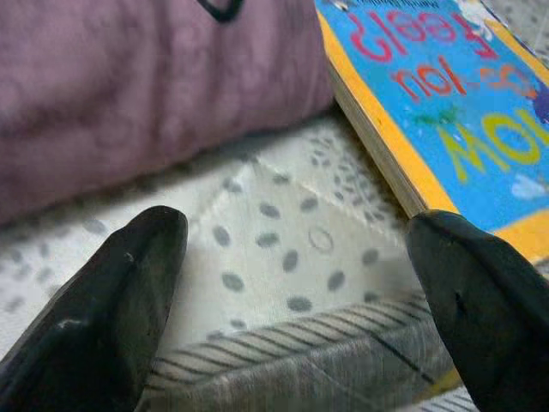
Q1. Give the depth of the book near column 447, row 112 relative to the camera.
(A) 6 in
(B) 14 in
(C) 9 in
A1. (A) 6 in

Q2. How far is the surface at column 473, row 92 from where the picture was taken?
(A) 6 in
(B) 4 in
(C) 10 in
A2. (A) 6 in

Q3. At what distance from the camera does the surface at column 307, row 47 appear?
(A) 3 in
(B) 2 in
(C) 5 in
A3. (C) 5 in

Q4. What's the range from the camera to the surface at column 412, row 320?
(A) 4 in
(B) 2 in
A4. (A) 4 in

